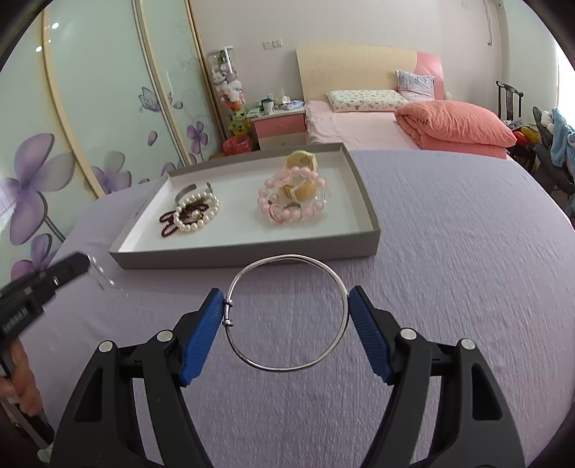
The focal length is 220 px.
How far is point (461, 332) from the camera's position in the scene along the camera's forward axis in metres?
0.13

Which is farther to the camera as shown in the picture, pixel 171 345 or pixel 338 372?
pixel 338 372

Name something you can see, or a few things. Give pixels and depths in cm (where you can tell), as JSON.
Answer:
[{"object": "grey tray", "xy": [248, 257]}, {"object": "pink bead bracelet", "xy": [293, 200]}, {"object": "purple cloth", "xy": [449, 252], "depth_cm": 18.9}, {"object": "white pearl bracelet", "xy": [197, 213]}, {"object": "thin silver bangle", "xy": [288, 311]}]

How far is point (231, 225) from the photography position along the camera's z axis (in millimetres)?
272

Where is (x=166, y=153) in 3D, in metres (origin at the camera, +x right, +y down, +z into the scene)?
(-0.802, -0.538, 1.256)

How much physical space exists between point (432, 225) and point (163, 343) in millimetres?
270

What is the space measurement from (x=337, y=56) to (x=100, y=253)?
2183 mm

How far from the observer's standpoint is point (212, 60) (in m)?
1.48

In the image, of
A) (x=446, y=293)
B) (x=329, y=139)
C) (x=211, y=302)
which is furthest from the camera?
(x=329, y=139)

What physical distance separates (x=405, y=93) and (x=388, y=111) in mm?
420

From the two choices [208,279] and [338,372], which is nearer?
[338,372]

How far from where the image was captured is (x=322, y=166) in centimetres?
33.8

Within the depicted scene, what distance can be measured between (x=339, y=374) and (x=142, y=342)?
18.7 centimetres

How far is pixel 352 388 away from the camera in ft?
0.41

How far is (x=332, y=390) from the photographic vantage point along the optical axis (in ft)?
0.42

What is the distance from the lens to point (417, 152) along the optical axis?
0.35m

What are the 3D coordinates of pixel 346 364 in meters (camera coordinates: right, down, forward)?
(0.044, 0.097, 0.140)

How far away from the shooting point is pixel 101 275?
9.72 inches
